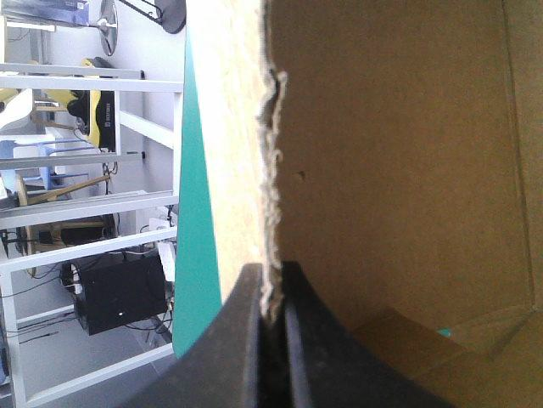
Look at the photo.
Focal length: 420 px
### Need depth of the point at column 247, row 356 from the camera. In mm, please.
73mm

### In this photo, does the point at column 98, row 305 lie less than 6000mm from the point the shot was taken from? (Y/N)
Y

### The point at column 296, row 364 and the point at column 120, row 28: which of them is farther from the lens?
the point at column 120, row 28

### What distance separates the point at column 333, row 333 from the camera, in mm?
80mm

